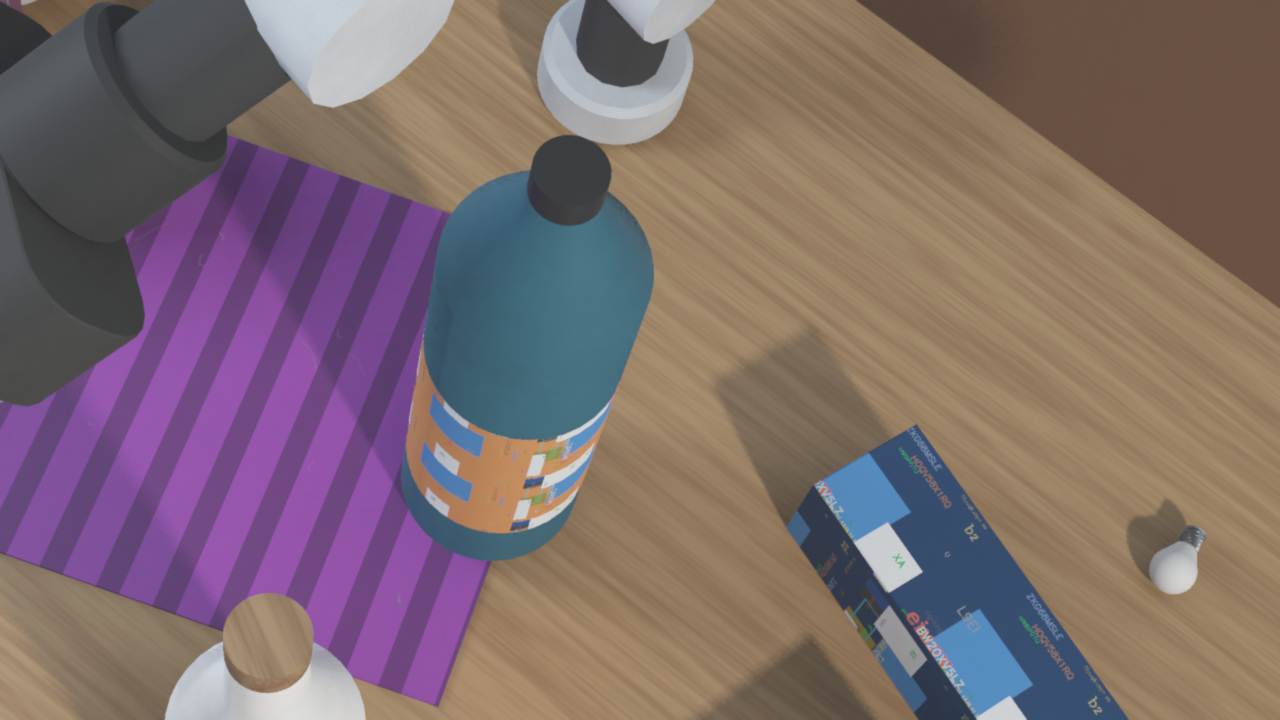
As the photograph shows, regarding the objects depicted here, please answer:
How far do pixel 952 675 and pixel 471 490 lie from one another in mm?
240

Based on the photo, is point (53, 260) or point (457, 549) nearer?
point (53, 260)

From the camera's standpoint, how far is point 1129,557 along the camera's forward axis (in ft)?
3.752

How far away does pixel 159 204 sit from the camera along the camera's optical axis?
0.759 meters

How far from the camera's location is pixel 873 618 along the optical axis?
1.078 meters

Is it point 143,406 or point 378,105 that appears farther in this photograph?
point 378,105

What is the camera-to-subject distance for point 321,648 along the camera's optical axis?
86.1 cm

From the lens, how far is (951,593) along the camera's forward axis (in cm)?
105.3

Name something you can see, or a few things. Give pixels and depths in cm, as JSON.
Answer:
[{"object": "bottle", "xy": [523, 352], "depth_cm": 87.3}]

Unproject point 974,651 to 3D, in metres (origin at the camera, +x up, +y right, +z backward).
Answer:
(-0.137, 0.157, -1.042)

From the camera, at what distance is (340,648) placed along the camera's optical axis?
1055 mm

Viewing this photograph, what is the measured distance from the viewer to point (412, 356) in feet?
3.688

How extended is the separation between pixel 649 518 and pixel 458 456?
0.158 metres

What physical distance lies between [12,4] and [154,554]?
0.875ft

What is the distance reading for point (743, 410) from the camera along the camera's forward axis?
1.144m

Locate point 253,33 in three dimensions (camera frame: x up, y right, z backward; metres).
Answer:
(0.106, -0.125, -0.721)

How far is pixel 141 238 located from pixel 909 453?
401 mm
